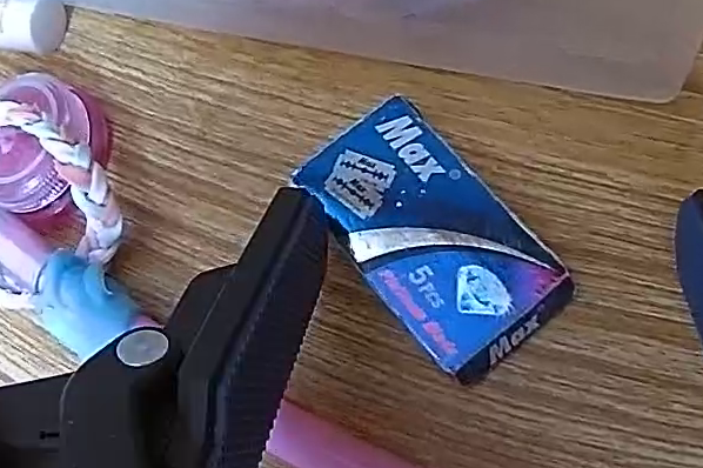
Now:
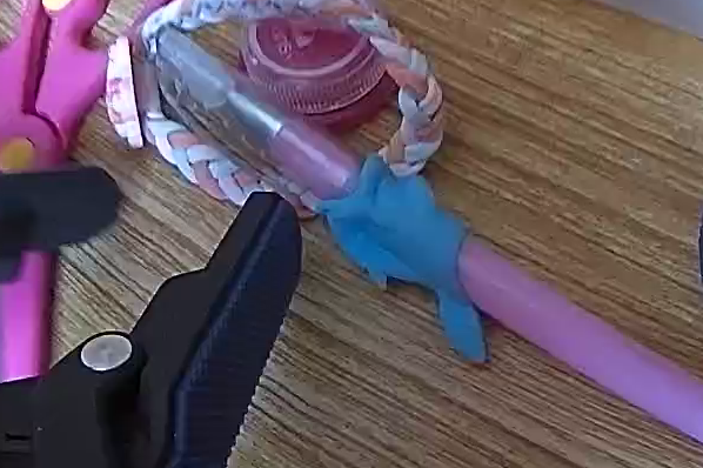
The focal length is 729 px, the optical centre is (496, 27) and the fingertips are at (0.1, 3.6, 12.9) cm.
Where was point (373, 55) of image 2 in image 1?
[49, 155]
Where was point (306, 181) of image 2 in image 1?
[16, 277]
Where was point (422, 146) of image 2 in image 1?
[108, 231]
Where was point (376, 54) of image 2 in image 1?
[50, 154]
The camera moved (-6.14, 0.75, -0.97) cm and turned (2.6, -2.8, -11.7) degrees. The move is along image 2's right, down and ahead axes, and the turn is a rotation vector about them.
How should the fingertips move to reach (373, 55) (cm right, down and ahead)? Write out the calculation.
Match in image 1: (49, 155)
Lens distortion: too large to triangulate
Estimated depth ≈ 13.8 cm
Right of the camera = (x - centre x) × depth / focal length = (373 - 496) × 13.8 / 729 = -2.3 cm
Down from the camera = (y - centre y) × depth / focal length = (55 - 27) × 13.8 / 729 = 0.5 cm
Offset = (right, down, depth) - fingertips = (-2.3, 0.5, 13.8) - (0.1, 3.6, 12.9) = (-2.4, -3.1, 0.9) cm
Is that point where the fingertips would close? no
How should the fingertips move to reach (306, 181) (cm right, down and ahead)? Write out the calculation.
Match in image 1: (16, 277)
Lens distortion: too large to triangulate
Estimated depth ≈ 12.5 cm
Right of the camera ≈ -3.4 cm
Down from the camera ≈ 2.8 cm
Offset = (right, down, depth) - fingertips = (-3.4, 2.8, 12.5) - (0.1, 3.6, 12.9) = (-3.5, -0.8, -0.4) cm
Is that point where the fingertips would close? maybe
